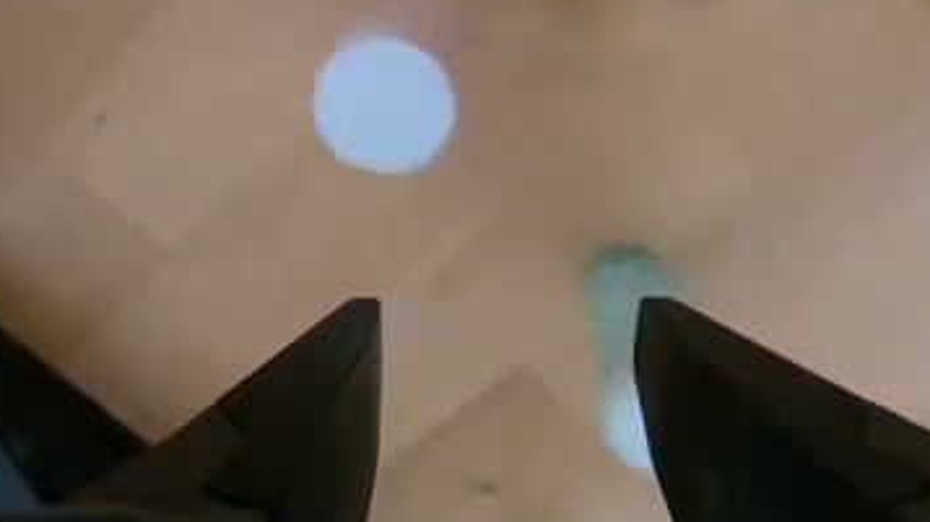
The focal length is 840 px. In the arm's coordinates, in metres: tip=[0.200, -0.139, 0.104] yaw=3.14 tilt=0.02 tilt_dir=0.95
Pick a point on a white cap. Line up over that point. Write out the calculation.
White cap: pixel (385, 107)
Spot straight below the gripper: (473, 106)
Offset right in the picture ≈ -0.019 m
Offset up in the picture ≈ 0.016 m
Picture right, in the arm's axes = (cos(yaw), sin(yaw)) = (cos(3.14), sin(3.14)) = (-1.000, 0.002)
Picture up, in the arm's axes = (-sin(yaw), cos(yaw)) = (-0.002, -1.000)
Move = offset right × picture right + offset up × picture up = -0.019 × (-1.000, 0.002) + 0.016 × (-0.002, -1.000) = (0.019, -0.016) m
New position = tip + move = (0.200, -0.139) + (0.019, -0.016) = (0.219, -0.155) m
Distance to move = √(0.019² + (-0.016)²) = 0.025 m
Lined up to begin with (within 0.02 m)? 0.025 ≥ 0.02, so no
